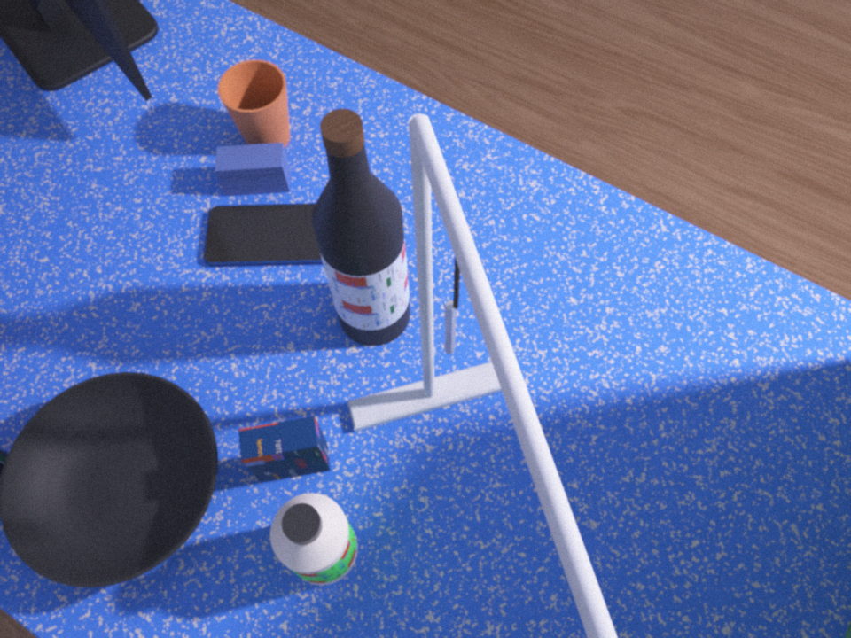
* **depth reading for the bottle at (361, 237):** 0.615m
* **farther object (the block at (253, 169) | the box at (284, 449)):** The block
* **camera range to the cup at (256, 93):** 0.884m
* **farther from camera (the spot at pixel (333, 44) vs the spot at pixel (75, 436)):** The spot at pixel (333, 44)
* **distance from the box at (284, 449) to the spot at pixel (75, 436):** 0.230m
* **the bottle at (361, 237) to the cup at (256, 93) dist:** 0.361m
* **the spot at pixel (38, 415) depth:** 0.714m
